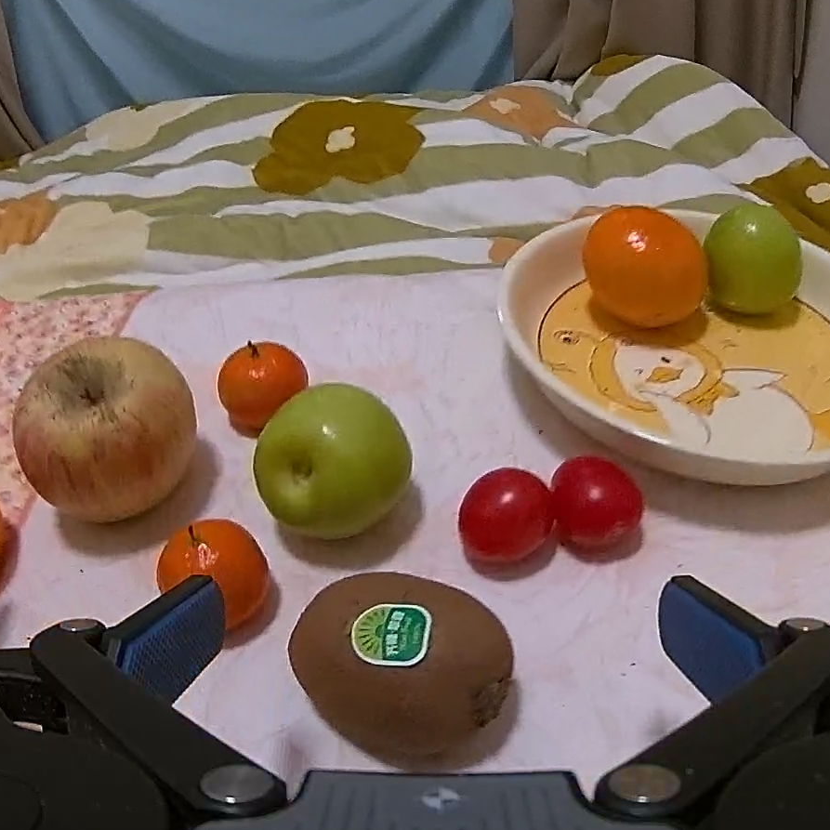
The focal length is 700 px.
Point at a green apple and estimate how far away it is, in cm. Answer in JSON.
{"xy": [333, 461], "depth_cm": 22.1}
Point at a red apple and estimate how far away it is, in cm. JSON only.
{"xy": [105, 428], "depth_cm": 22.1}
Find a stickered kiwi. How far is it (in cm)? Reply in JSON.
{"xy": [401, 665], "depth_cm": 16.8}
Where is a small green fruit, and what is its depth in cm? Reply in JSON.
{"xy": [754, 258], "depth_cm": 30.6}
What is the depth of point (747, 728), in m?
0.064
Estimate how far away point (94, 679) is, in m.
0.074
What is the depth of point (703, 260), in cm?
30.4
